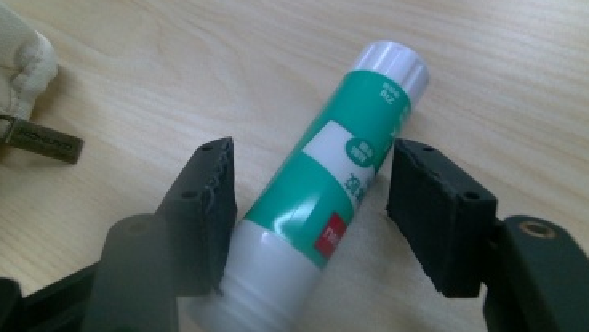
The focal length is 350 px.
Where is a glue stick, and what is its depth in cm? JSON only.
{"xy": [288, 231], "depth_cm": 7.7}
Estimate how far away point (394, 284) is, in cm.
10.4
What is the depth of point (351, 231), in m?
0.11
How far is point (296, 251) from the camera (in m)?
0.08
